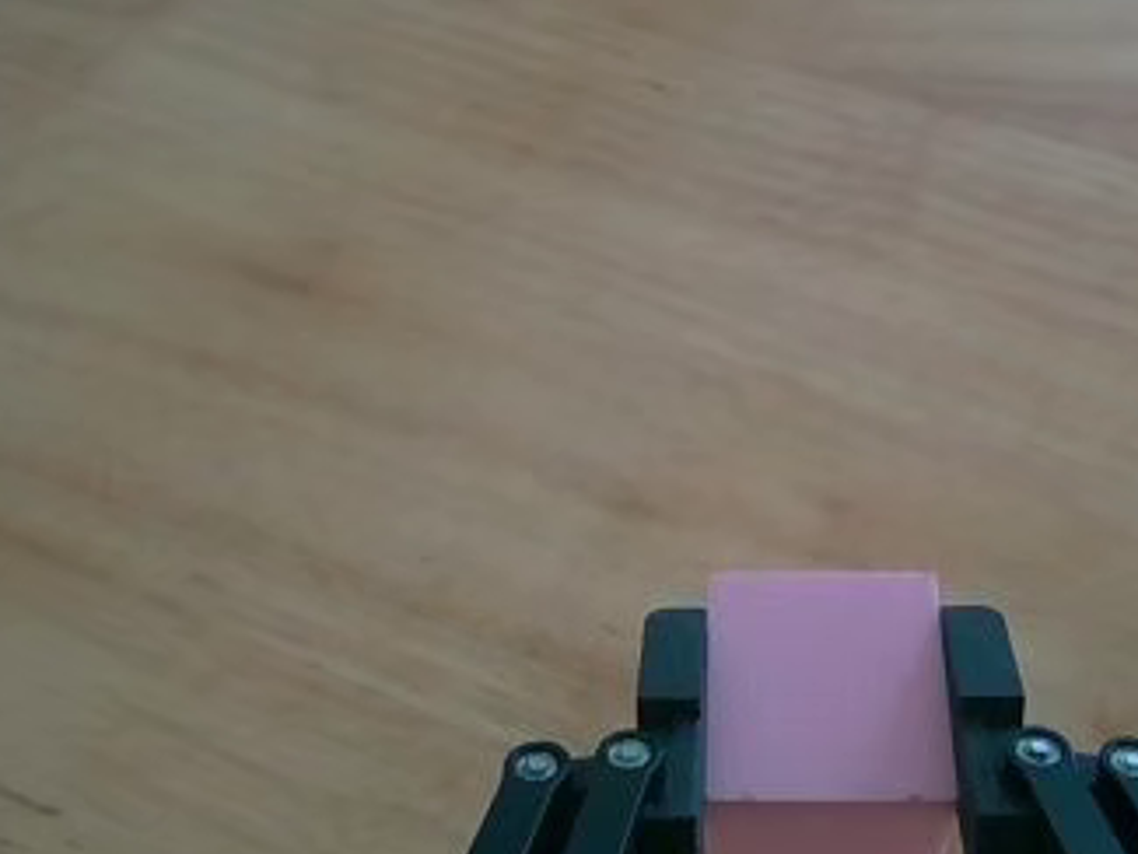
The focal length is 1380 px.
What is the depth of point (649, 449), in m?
0.227
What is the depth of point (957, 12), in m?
0.301
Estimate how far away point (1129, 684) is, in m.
0.200
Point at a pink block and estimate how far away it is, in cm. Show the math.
Pixel: (821, 705)
Edges: (705, 726), (947, 726)
Span in pixels = 947 − 705 = 242 px
Actual span ≈ 2.9 cm
Distance = focal length × actual span / span in pixels = 1380 × 2.9 / 242 = 16.5 cm
